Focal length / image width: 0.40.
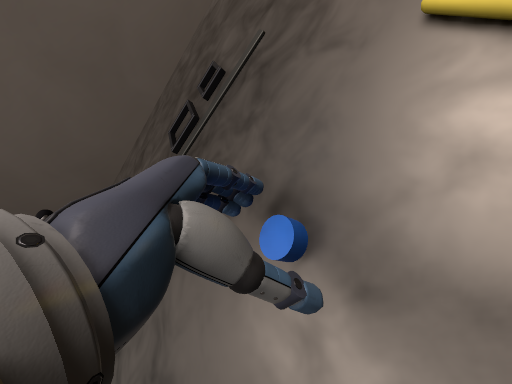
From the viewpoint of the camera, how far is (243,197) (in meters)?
0.183

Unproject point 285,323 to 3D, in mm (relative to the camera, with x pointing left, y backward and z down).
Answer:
(-21, -157, 95)

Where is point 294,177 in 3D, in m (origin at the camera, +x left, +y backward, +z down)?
(-0.034, -0.193, -0.013)

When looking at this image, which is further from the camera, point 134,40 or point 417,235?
point 134,40

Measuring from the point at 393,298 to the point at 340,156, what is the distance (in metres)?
0.098

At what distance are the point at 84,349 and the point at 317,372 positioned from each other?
0.140 meters

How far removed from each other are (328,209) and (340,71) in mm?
126

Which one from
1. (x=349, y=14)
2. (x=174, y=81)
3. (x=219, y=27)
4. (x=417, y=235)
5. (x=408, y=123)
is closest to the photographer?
(x=417, y=235)

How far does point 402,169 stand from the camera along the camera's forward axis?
133 millimetres

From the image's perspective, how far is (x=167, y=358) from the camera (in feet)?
0.806

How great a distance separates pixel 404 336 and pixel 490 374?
29mm

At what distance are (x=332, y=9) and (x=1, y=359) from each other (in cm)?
31.1

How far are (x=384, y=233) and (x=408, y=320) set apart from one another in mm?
45

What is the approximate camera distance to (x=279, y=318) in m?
0.161

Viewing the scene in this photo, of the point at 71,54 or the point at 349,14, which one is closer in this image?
the point at 349,14

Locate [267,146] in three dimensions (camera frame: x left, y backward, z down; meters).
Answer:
(-0.012, -0.234, -0.049)

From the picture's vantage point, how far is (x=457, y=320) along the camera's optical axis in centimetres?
9.8

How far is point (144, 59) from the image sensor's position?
4.076 feet

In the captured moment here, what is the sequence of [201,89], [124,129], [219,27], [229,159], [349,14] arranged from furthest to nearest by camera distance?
[124,129] > [219,27] > [201,89] > [229,159] > [349,14]

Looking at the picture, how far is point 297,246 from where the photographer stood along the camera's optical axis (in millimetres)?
156

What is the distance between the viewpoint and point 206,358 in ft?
0.664

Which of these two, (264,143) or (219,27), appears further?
(219,27)

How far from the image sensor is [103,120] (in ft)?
4.467
